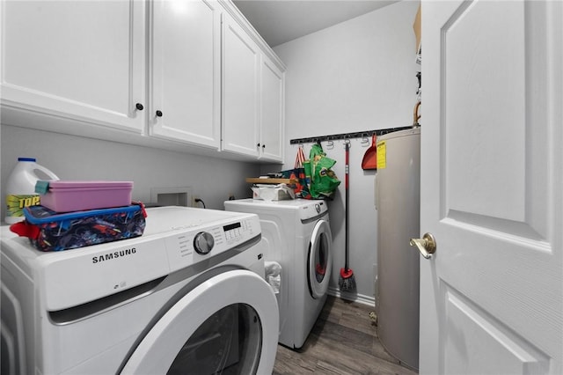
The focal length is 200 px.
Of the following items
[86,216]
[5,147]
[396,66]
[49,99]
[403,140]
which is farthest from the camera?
[396,66]

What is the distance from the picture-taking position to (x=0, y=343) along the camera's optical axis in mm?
522

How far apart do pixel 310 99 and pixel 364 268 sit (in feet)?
6.04

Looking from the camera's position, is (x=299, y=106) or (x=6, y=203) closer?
(x=6, y=203)

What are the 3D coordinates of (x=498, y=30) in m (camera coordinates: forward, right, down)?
(0.43, 0.48, -0.34)

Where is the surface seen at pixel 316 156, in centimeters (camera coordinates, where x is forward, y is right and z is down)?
(193, 34, -30)

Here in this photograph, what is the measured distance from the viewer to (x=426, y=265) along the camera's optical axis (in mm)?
705

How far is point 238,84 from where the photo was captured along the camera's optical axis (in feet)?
5.09

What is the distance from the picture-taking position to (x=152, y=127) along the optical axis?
98 cm

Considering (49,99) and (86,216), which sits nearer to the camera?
(86,216)

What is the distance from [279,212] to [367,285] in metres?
1.27

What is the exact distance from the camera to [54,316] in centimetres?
36

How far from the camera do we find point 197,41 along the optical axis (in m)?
1.19

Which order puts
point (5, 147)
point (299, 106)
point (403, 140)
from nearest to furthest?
point (5, 147), point (403, 140), point (299, 106)

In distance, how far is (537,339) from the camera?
1.14 ft

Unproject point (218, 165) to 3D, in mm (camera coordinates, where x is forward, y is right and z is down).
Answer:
(1832, -582, -207)

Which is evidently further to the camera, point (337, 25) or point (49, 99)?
point (337, 25)

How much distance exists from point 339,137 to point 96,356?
2.09 meters

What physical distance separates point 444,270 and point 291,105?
6.89ft

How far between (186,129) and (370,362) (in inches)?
72.2

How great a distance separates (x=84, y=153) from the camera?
1.02 meters

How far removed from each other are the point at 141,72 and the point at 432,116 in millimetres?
1228

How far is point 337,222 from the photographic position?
2053 millimetres
